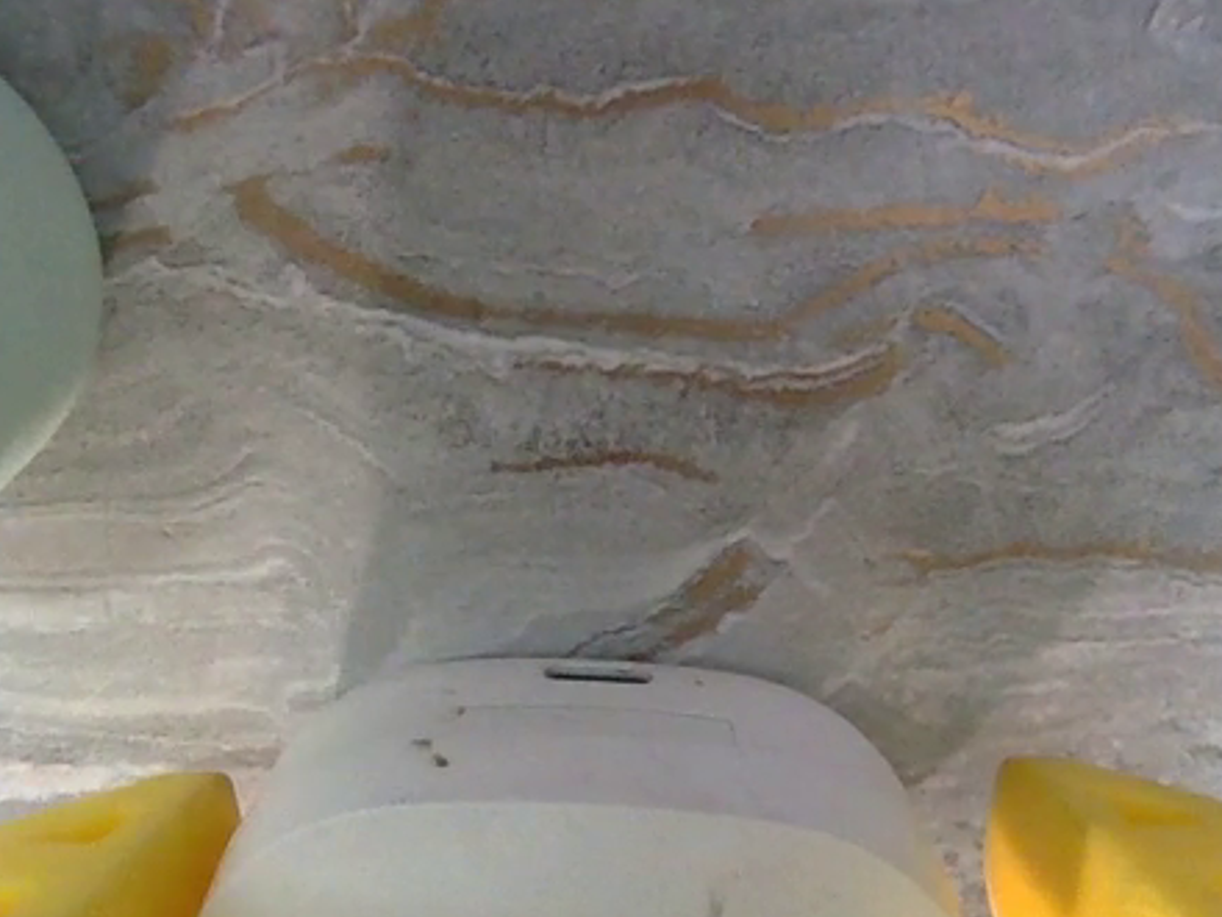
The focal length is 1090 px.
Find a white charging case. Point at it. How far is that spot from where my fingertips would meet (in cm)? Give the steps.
Where the fingertips would meet: at (618, 820), depth: about 9.3 cm
White charging case: at (501, 865), depth: about 7.0 cm
Ahead = object depth - fingertip depth = 7.0 - 9.3 = -2.3 cm
Right of the fingertips: about -0.8 cm
Down from the fingertips: about -0.6 cm
Total distance = sqrt(ahead^2 + right^2 + down^2) = sqrt((-2.3)^2 + (-0.8)^2 + (-0.6)^2) = 2.5 cm
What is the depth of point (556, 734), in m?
0.078
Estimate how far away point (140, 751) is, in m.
0.101
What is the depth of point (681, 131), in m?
0.080
